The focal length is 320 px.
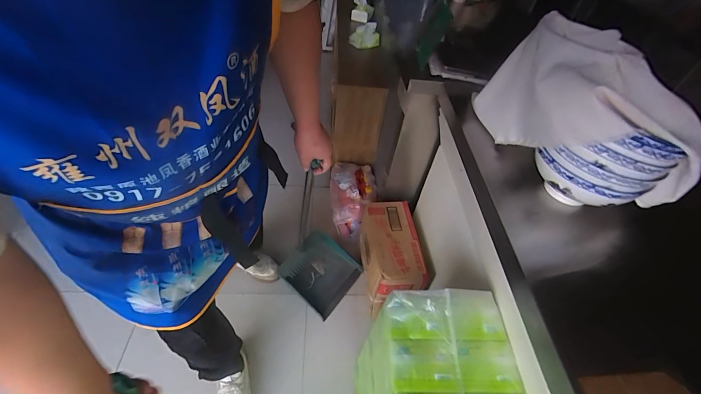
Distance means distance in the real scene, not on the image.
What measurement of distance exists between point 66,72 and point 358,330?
3.700 feet

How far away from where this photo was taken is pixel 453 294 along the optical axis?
0.64 m

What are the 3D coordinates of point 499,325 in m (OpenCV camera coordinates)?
(0.295, 0.254, 0.640)

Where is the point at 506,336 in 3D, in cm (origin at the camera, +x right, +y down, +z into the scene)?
(30.2, 27.0, 62.8)

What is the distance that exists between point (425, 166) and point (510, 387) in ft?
2.44

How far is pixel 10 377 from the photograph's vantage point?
0.981 ft

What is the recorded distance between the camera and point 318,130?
0.64 meters

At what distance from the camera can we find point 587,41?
629 mm

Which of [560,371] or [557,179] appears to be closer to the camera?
[560,371]

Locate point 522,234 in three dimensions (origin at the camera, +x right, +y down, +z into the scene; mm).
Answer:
(353, 76, 665)

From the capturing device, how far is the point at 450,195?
95.5 centimetres

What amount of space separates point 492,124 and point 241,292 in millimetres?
1019

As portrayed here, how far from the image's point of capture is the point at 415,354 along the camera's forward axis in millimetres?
596

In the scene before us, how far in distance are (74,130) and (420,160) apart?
1074 millimetres

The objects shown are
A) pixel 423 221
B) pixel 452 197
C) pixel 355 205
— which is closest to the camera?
pixel 452 197

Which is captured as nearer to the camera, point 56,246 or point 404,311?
point 56,246

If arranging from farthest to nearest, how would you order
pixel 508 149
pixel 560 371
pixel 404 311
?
1. pixel 508 149
2. pixel 404 311
3. pixel 560 371

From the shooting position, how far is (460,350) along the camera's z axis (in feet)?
1.97

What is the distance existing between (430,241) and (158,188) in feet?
3.02

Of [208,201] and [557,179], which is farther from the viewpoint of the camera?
[557,179]

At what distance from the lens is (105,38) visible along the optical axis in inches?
7.96

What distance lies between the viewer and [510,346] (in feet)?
2.03

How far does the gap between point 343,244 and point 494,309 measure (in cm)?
76.2
